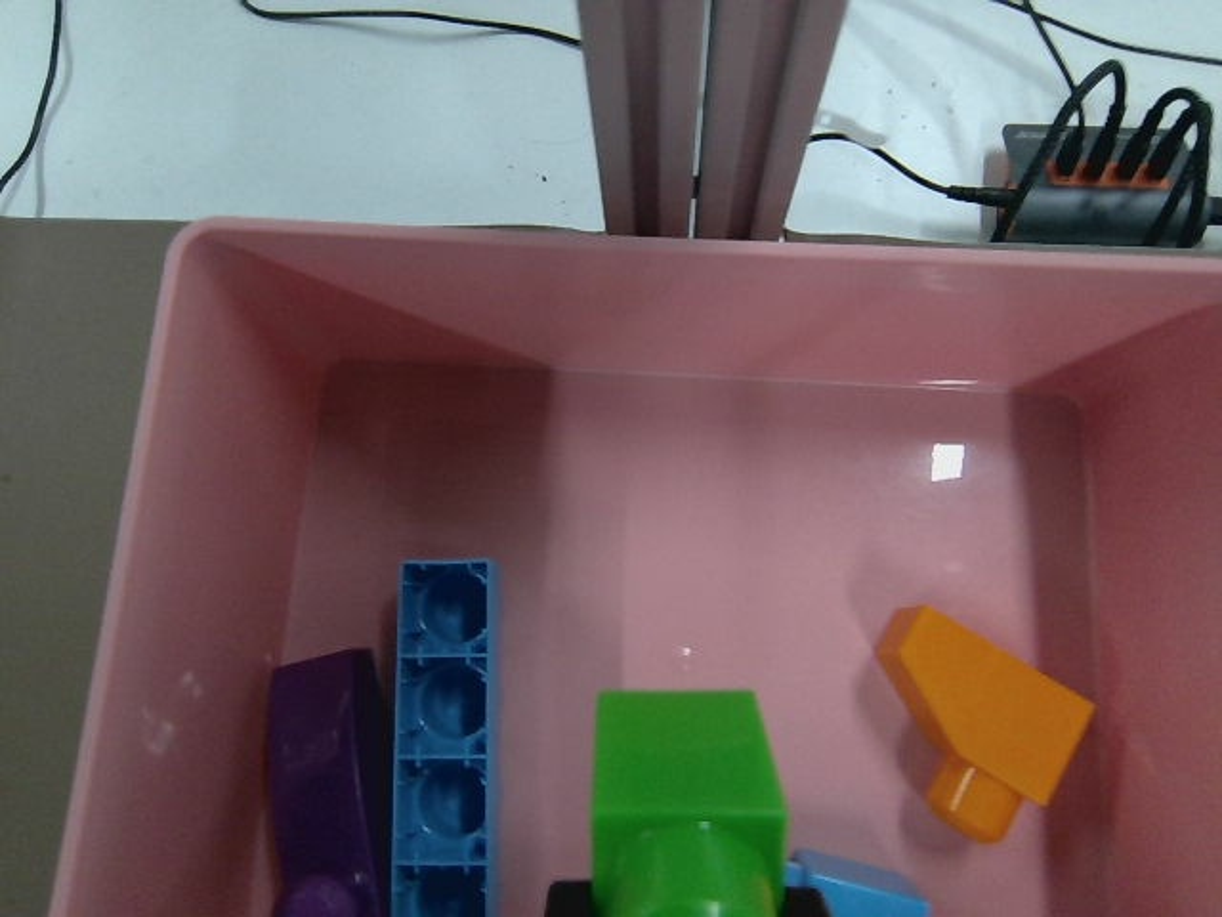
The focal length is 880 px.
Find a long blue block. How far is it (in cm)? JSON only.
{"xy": [445, 747], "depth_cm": 29.8}
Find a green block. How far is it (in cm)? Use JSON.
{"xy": [688, 780], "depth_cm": 14.2}
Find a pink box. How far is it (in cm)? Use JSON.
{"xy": [205, 631], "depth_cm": 28.5}
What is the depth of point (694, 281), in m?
0.277
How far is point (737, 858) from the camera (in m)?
0.131
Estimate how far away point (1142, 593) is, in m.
0.300
